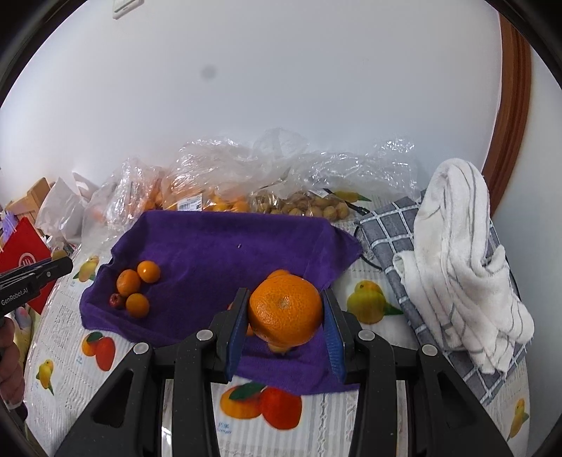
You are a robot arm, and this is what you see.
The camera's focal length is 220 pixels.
teleop here, will the large orange fit between the pads at 2cm open?
No.
What's the length of the vector from the grey checked cloth seen at (383, 232) to the large orange seen at (285, 309)? Answer in a sentence.
A string stretched from the grey checked cloth to the large orange would measure 23.0cm.
The white striped towel is how far from the camera? Answer in a sentence.
Seen from the camera, the white striped towel lies at a depth of 17.8cm.
Where along the depth axis is the red fruit, counting from the camera? Answer in a sentence.
By my estimate, the red fruit is 22.6cm from the camera.
Measure the white striped towel seen at (460, 253) to the red fruit seen at (116, 300), straight line. Answer in a sentence.
The 3D distance between the white striped towel and the red fruit comes to 43.6cm.
Which lies at a shorter distance from the camera: the large orange or the grey checked cloth? Answer in a sentence.
Of the grey checked cloth and the large orange, the one nearer the lens is the large orange.
